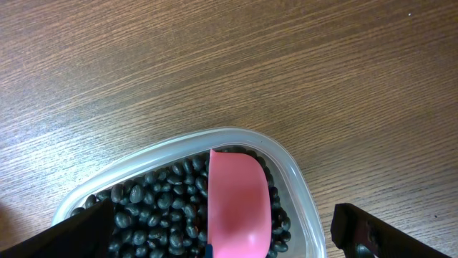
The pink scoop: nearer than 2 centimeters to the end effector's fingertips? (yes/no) no
